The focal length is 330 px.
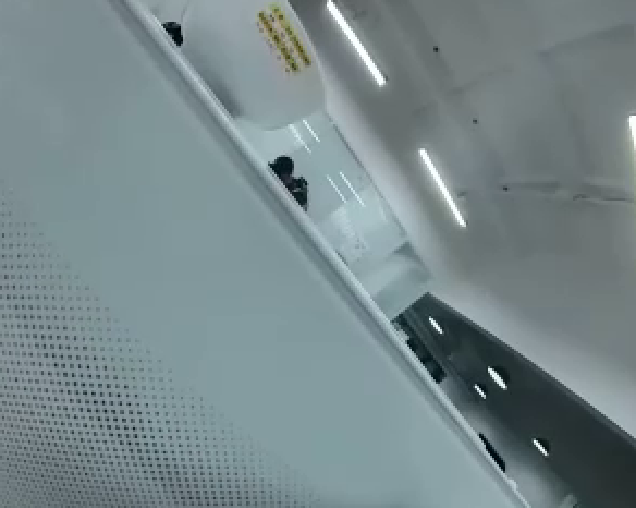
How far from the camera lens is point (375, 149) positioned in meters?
5.420

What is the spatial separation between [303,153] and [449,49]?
249.5cm

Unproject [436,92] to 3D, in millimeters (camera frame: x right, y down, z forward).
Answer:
(1564, -2409, 4577)

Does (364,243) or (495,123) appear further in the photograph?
(364,243)

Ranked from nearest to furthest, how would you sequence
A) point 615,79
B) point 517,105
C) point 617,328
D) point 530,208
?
point 615,79
point 617,328
point 517,105
point 530,208

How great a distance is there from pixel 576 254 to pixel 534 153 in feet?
4.616

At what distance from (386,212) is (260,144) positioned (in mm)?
2222

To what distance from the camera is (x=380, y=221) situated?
18.293ft

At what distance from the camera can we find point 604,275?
3.084 metres

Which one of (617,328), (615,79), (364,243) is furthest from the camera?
(364,243)

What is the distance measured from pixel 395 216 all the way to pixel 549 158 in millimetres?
2662

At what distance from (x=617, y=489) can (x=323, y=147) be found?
22.598 ft

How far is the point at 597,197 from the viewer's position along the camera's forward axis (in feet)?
9.012

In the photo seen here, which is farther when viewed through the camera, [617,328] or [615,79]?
[617,328]

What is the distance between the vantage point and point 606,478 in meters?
2.694

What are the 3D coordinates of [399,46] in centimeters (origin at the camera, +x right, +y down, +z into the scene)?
(102.4, -313.6, 471.8)

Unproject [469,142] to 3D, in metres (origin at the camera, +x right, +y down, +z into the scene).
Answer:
(2.073, -1.711, 4.520)

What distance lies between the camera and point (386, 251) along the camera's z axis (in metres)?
5.616

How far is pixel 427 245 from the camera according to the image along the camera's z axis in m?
5.624

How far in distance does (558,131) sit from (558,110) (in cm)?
25.8

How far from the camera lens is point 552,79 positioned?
273.3cm

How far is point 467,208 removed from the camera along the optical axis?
510.1cm
